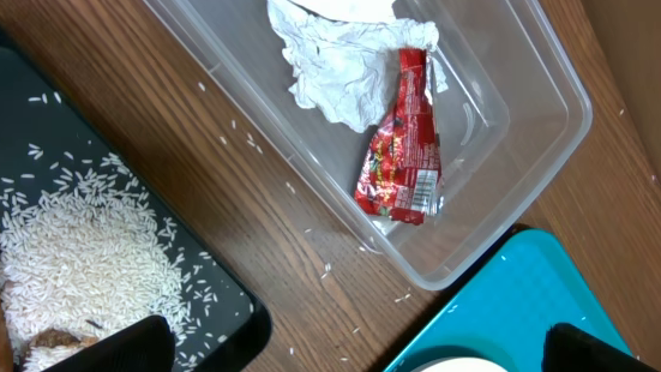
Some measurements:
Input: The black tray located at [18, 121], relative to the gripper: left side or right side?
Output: left
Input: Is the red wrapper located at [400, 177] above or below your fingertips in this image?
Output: above
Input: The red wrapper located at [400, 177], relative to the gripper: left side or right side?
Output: right
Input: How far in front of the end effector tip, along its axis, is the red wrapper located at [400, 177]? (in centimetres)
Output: 22.0 centimetres
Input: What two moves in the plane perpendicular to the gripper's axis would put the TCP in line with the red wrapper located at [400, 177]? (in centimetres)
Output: 3.3 centimetres right, 4.9 centimetres down
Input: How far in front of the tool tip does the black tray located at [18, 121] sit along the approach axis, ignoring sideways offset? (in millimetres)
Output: 170 millimetres
